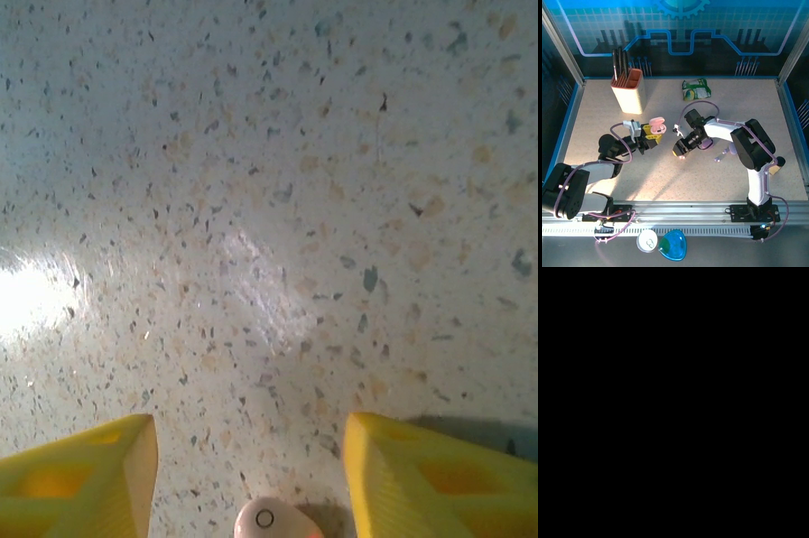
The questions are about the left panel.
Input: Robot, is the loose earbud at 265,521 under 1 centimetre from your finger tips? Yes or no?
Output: No
